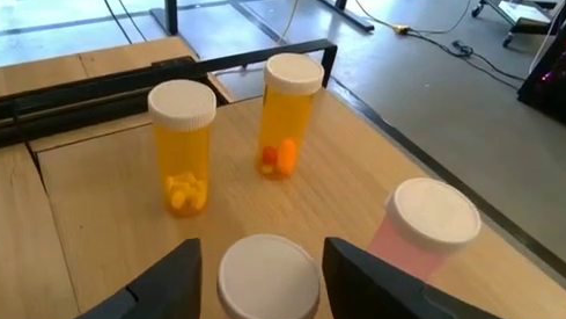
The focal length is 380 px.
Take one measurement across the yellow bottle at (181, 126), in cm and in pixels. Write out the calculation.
Physical span ≈ 6.4 cm
Opposite edges: (181, 79), (181, 215)
Span in pixels = 215 - 79 = 136 px
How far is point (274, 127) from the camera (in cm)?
18.9
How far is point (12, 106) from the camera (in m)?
0.45
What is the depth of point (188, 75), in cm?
51.6
